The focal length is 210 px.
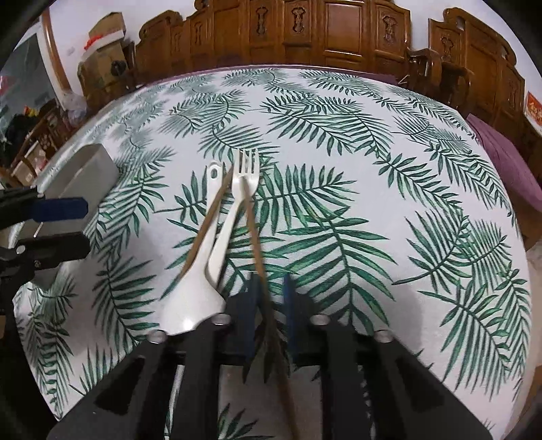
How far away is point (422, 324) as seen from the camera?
10.1 cm

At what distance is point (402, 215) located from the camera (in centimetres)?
15.0

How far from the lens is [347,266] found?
0.133 meters

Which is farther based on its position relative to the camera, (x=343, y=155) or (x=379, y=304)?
(x=343, y=155)

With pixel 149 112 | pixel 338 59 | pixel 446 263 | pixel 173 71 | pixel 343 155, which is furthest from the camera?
pixel 173 71

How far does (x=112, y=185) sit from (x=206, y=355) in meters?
0.266

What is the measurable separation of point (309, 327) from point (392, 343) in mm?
35

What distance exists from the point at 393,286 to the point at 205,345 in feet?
0.398

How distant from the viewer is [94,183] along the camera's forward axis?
0.614 ft

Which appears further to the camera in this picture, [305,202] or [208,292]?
[305,202]

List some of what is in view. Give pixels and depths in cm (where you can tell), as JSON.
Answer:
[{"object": "white fork", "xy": [237, 200], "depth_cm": 17.1}, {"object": "white spoon", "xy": [200, 267], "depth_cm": 13.3}, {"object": "grey tray", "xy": [85, 169]}]

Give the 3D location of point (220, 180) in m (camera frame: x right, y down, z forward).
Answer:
(-0.045, -0.043, 0.181)

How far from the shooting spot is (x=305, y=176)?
18.4 cm

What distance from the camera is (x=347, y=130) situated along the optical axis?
227 millimetres

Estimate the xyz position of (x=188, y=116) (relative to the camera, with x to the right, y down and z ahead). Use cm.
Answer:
(-14.1, -19.3, 30.3)

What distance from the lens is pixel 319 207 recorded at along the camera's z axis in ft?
0.535

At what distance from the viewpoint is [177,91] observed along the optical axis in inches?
17.22

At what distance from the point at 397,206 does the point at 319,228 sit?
76mm
